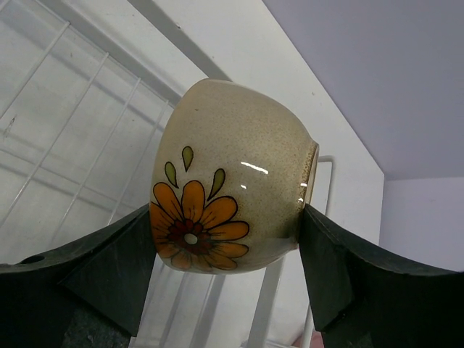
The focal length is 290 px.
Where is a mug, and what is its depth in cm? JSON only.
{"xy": [234, 170], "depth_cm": 11.9}
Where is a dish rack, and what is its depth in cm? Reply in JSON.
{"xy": [85, 112], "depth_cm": 22.1}
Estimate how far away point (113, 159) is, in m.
0.234
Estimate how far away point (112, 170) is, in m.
0.233
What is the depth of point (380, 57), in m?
0.432
